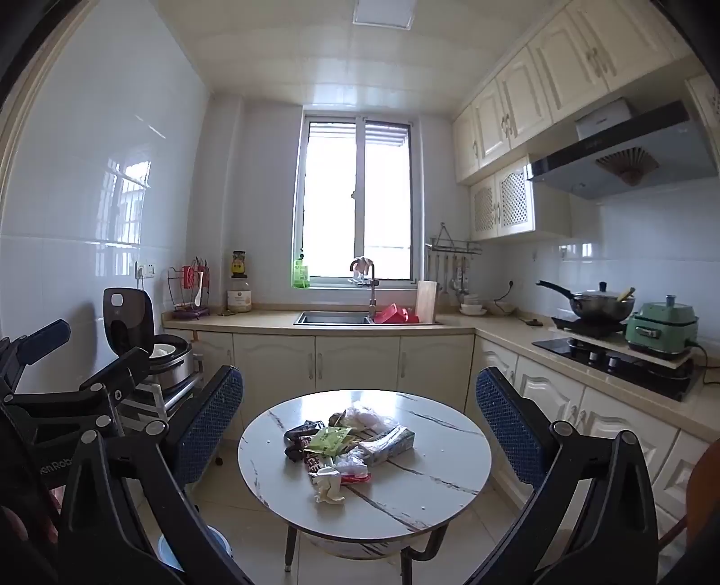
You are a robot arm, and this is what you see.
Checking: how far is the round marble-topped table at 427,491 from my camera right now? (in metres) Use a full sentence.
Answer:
In this image, the depth of the round marble-topped table at 427,491 is roughly 0.38 meters.
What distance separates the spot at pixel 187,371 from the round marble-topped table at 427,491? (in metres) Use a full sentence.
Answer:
The 3D distance between the spot at pixel 187,371 and the round marble-topped table at 427,491 comes to 1.01 meters.
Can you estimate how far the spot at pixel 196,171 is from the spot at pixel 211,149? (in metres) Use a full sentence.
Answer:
The distance of the spot at pixel 211,149 from the spot at pixel 196,171 is about 0.18 meters.
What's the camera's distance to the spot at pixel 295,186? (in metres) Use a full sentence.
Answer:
The z-distance from the camera to the spot at pixel 295,186 is 1.82 meters.
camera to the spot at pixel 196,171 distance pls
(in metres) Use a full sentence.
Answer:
Measured from the camera, the spot at pixel 196,171 is 1.53 meters away.
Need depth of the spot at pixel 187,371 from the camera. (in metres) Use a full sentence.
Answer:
Looking through the camera, the spot at pixel 187,371 is about 0.97 meters away.
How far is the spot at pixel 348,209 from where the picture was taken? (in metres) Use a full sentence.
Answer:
The spot at pixel 348,209 sits 1.96 meters from the camera.
